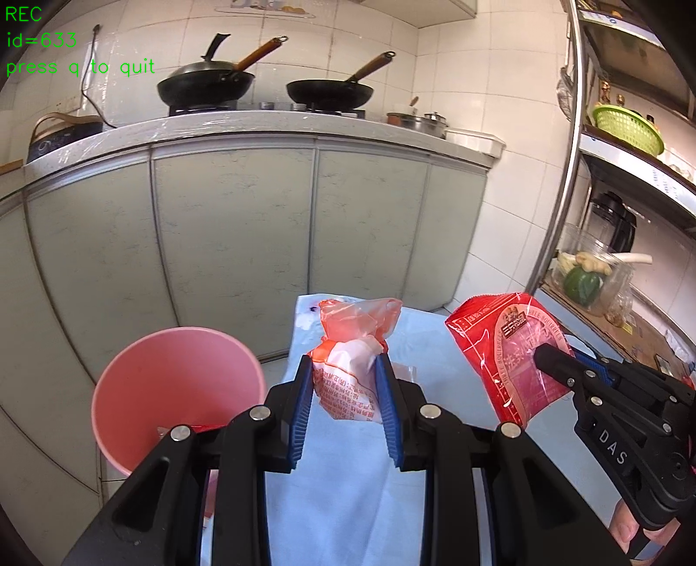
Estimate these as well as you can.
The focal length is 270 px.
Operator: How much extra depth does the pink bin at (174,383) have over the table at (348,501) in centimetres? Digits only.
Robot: 14.8
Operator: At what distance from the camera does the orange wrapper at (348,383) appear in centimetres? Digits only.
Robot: 10.8
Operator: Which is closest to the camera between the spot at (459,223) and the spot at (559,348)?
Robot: spot at (559,348)
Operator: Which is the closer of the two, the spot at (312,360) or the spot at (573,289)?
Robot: spot at (312,360)
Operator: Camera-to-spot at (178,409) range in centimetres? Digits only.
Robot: 34.0
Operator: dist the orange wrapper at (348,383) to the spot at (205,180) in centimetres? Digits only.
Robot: 57.2
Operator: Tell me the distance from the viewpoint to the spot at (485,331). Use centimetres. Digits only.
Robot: 14.7
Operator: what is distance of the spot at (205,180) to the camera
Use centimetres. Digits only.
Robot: 49.3
